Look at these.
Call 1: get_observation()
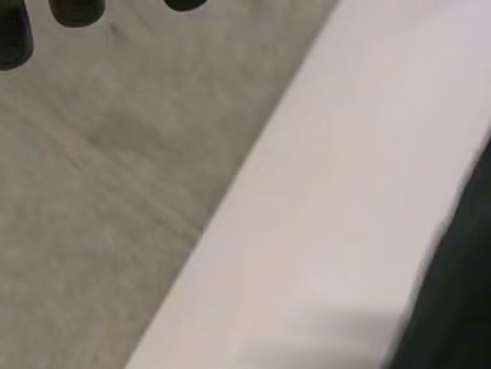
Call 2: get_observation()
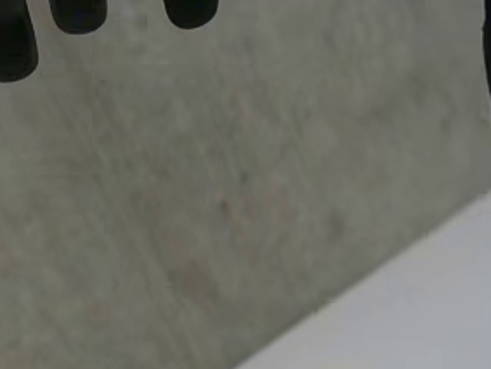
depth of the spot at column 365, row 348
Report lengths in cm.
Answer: ~61.3 cm
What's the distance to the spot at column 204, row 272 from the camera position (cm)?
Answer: ~69.7 cm
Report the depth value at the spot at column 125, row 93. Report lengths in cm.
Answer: ~67.7 cm
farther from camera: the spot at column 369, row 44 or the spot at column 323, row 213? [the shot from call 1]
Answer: The spot at column 369, row 44
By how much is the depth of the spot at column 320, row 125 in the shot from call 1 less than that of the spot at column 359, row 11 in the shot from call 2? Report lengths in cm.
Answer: 29.3 cm
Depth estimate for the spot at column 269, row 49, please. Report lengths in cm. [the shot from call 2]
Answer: ~75.6 cm
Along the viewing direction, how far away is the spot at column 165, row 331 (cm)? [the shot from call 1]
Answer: ~50.6 cm
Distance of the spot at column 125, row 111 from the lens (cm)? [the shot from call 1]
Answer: ~55.6 cm
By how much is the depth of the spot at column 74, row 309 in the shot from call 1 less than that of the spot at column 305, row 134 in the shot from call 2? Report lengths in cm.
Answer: 25.5 cm
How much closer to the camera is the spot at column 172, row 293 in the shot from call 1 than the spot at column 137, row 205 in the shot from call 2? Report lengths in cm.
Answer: 13.2 cm
